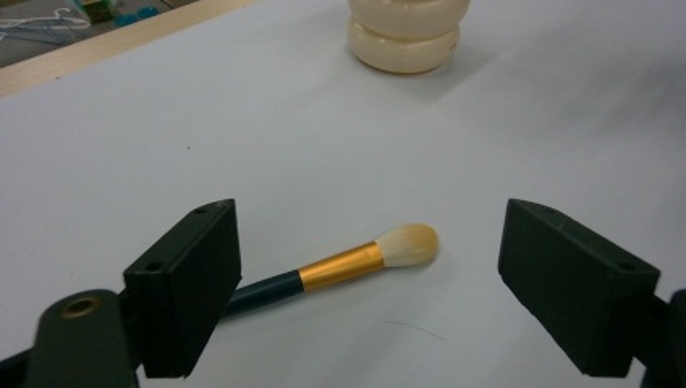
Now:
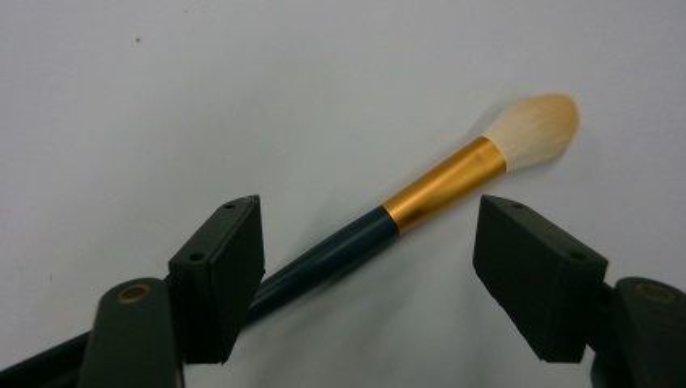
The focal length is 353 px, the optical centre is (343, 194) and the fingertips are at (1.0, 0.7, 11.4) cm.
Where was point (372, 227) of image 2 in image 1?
[286, 281]
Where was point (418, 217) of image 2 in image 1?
[319, 282]
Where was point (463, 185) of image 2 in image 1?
[353, 268]
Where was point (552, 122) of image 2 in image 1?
[414, 238]
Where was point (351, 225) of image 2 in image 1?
[273, 277]
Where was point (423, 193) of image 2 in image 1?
[326, 267]
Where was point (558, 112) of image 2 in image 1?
[419, 233]
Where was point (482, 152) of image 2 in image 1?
[370, 251]
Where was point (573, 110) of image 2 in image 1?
[433, 236]
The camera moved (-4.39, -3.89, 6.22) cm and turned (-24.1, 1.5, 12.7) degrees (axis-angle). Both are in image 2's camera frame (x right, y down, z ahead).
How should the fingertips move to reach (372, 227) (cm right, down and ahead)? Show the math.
Same point in image 1: (286, 281)
Lens distortion: small
With the camera's turn undone = (286, 281) rotated by (24.1, -1.5, -12.7) degrees = (281, 143)
Shift in x = 281 - 372 = -91 px
Pixels from centre = 281 - 343 = -62 px
Depth = (focal length * move right - pixels from centre * move ahead) / shift = (353 * (-4.39) - (-62) * 6.22) / (-91) = (-1549.67 - (-385.64)) / (-91) = -1164.03 / (-91) = 12.8 cm
Right of the camera = (x - centre x) * depth / focal length = (372 - 343) * 12.8 / 353 = 1.1 cm
Down from the camera = (y - centre y) * depth / focal length = (227 - 194) * 12.8 / 353 = 1.2 cm
Offset = (right, down, depth) - fingertips = (1.1, 1.2, 12.8) - (1.0, 0.7, 11.4) = (0.1, 0.5, 1.4) cm
Would the fingertips close on that exact spot? maybe
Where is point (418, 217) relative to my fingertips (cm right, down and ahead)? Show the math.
Same point in image 1: (319, 282)
Lens distortion: small
With the camera's turn undone = (319, 282) rotated by (24.1, -1.5, -12.7) degrees = (313, 136)
Shift in x = 313 - 418 = -105 px
Pixels from centre = 313 - 343 = -30 px
Depth = (focal length * move right - pixels from centre * move ahead) / shift = (353 * (-4.39) - (-30) * 6.22) / (-105) = (-1549.67 - (-186.6)) / (-105) = -1363.07 / (-105) = 13.0 cm
Right of the camera = (x - centre x) * depth / focal length = (418 - 343) * 13.0 / 353 = 2.8 cm
Down from the camera = (y - centre y) * depth / focal length = (217 - 194) * 13.0 / 353 = 0.8 cm
Offset = (right, down, depth) - fingertips = (2.8, 0.8, 13.0) - (1.0, 0.7, 11.4) = (1.8, 0.1, 1.6) cm
Would the fingertips close on that exact spot? no
